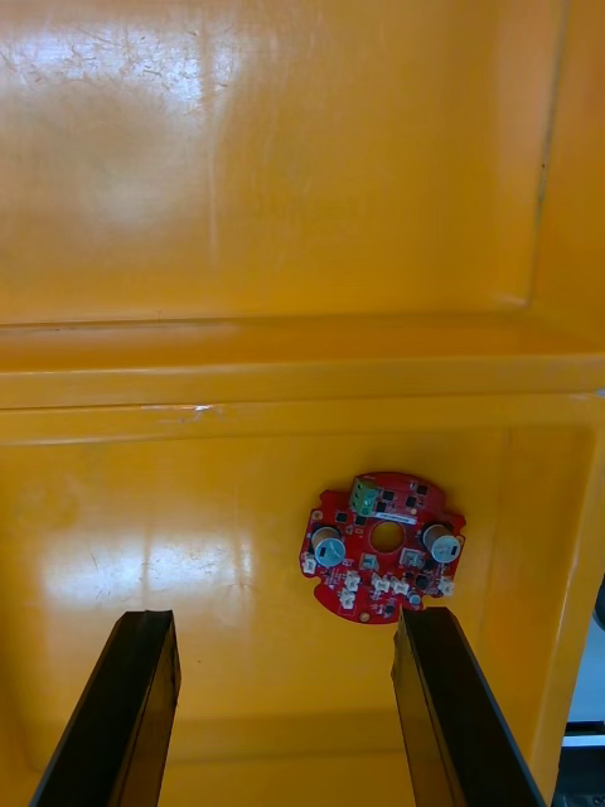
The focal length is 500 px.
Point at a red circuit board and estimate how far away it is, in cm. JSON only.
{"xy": [359, 578], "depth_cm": 27.7}
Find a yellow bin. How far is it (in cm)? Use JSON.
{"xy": [208, 275], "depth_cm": 23.4}
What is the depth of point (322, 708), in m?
0.326
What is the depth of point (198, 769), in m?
0.334
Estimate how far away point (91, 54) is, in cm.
20.4
